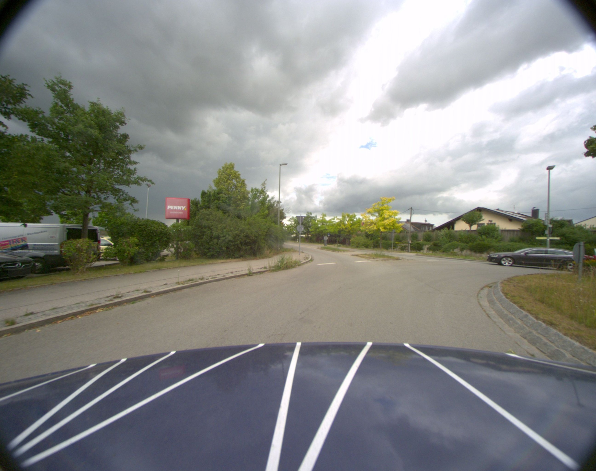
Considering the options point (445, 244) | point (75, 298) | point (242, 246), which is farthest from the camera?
point (445, 244)

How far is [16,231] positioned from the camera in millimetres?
8732

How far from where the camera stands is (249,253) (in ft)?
43.8

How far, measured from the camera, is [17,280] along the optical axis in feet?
25.3

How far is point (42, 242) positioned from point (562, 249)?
35.5 m

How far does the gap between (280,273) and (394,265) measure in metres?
8.76

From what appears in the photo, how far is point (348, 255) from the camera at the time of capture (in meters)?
21.0

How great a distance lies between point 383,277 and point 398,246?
86.9 ft

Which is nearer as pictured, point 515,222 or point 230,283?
point 230,283

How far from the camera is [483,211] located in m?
38.5

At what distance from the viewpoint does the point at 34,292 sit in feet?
17.7

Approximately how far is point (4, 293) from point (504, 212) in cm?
6030

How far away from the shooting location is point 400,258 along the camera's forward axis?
19475mm

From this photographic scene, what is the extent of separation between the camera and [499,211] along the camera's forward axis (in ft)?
132

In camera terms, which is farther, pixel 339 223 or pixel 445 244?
pixel 339 223

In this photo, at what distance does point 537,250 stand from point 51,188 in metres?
33.1

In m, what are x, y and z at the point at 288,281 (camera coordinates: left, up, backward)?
(0.41, -1.68, -8.11)

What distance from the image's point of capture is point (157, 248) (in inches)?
451

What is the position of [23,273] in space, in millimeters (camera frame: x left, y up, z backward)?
(9945, -1288, -7541)

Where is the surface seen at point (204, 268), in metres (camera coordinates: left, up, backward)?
(4.44, -1.43, -9.82)

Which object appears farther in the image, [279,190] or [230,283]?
[279,190]

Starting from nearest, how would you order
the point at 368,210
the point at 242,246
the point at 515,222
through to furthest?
the point at 242,246
the point at 368,210
the point at 515,222

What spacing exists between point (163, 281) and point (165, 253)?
529 cm
